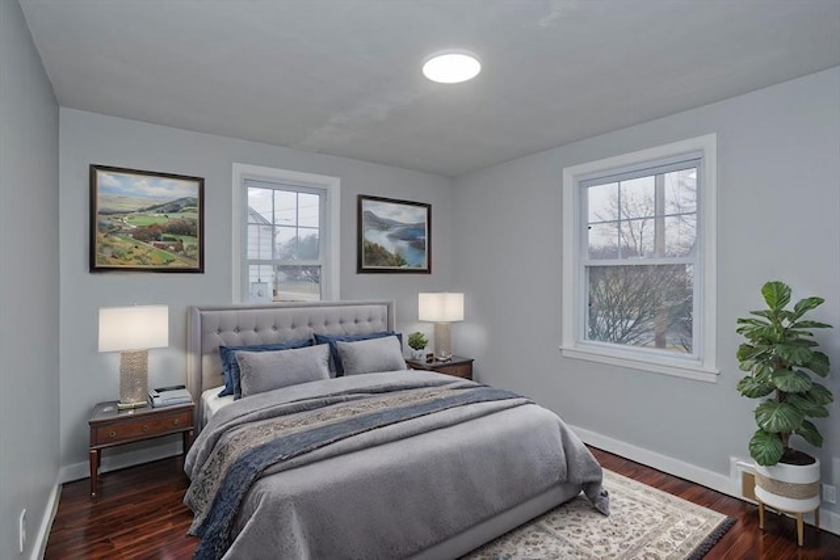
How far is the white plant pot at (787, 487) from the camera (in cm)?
245.5
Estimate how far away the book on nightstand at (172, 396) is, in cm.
320.6
